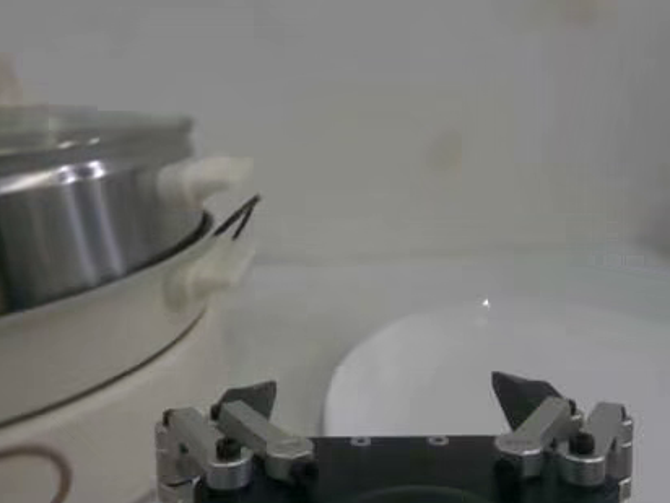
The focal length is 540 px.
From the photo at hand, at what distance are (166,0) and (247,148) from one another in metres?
0.199

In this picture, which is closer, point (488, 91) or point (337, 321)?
point (337, 321)

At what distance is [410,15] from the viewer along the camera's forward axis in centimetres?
65.3

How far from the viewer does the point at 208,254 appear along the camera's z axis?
35.9 centimetres

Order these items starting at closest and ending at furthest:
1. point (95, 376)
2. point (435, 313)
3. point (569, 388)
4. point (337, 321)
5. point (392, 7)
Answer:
point (95, 376) → point (569, 388) → point (435, 313) → point (337, 321) → point (392, 7)

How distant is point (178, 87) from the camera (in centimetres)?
69.7

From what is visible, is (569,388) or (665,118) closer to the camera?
(569,388)

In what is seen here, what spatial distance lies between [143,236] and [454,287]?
15.81 inches

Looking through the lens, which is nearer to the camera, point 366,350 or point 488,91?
point 366,350

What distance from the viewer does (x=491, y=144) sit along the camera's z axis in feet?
2.272

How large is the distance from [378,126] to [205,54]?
0.233 meters

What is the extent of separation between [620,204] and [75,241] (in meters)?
0.675

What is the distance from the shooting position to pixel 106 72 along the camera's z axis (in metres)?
0.696

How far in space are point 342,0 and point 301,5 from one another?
1.96 inches

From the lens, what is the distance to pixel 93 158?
277 mm

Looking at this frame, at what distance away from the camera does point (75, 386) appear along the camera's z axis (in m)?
0.286

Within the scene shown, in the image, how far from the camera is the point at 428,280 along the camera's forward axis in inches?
25.38

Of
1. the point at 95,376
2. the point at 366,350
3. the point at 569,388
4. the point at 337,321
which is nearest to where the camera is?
the point at 95,376

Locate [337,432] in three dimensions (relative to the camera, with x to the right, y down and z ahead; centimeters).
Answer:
(0.2, 11.8, 34.9)

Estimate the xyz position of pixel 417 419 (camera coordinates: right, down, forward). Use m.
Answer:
(0.059, 0.121, 0.382)

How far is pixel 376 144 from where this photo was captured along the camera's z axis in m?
0.703

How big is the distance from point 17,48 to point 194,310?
544 millimetres

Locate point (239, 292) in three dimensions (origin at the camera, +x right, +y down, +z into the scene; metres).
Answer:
(-0.116, 0.050, 0.663)
